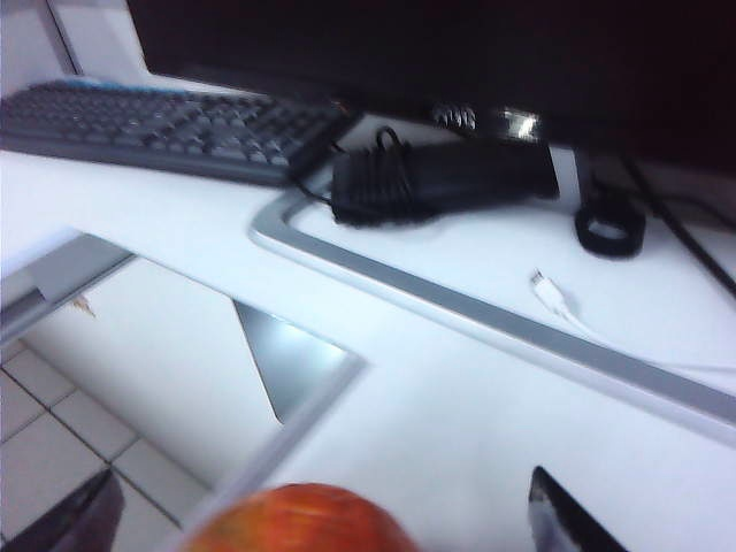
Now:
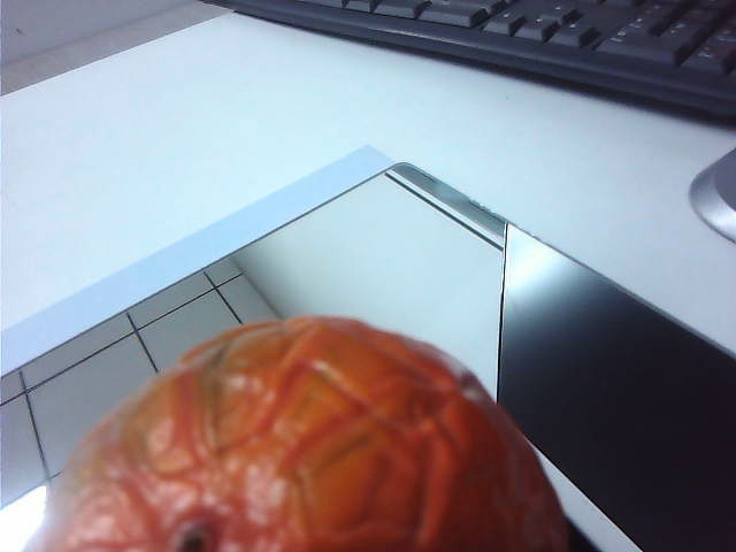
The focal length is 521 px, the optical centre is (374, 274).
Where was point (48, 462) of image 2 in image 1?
out of view
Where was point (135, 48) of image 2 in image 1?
out of view
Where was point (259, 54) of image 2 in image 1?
[5, 176]
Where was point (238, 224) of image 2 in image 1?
out of view
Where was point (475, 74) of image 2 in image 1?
[155, 174]
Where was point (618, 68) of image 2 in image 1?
[221, 164]
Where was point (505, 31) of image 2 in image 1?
[164, 147]
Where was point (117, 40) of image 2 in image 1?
out of view
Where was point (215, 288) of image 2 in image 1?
out of view
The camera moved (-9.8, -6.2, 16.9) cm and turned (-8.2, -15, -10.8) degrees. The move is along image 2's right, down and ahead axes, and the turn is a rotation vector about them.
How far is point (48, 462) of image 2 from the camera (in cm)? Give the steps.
Match in image 1: out of view, so can't triangulate
Estimated depth ≈ 14.6 cm
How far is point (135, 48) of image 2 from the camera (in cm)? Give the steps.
Match in image 1: out of view, so can't triangulate
Estimated depth ≈ 38.4 cm
